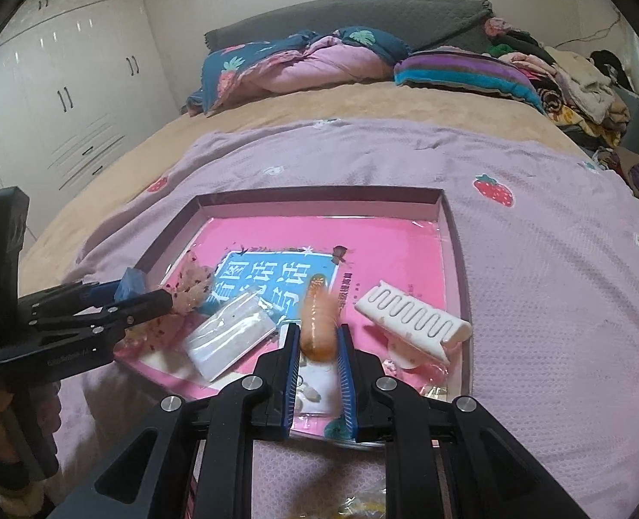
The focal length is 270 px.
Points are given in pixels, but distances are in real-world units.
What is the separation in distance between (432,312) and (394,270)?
0.084 metres

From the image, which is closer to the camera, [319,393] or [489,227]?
[319,393]

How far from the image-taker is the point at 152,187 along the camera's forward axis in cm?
41.9

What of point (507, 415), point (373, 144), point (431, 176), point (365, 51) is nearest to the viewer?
point (507, 415)

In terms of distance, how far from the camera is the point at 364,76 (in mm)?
956

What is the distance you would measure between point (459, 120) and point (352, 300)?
56.0 cm

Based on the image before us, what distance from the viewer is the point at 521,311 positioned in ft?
0.536

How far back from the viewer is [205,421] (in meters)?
0.059

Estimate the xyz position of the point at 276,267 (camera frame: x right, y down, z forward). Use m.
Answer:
(-0.040, 0.008, 0.245)

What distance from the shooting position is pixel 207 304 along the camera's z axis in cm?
20.7

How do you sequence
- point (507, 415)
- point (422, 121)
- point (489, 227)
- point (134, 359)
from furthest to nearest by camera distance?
point (422, 121), point (489, 227), point (134, 359), point (507, 415)

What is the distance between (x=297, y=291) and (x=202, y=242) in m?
0.158

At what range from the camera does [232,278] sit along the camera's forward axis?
0.245m

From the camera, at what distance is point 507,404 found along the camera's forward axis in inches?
4.77

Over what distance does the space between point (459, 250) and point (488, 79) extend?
0.974 metres

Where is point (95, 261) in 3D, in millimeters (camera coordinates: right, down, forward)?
(-367, 0, 319)

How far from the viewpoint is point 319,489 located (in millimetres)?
112

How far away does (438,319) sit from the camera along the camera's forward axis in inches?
5.31

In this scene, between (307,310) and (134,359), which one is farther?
(134,359)

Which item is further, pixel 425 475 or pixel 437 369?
pixel 437 369

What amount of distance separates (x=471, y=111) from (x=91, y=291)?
0.843 meters

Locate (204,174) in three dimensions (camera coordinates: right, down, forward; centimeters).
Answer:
(-20.7, -15.5, 43.1)

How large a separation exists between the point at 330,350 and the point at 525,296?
176 mm
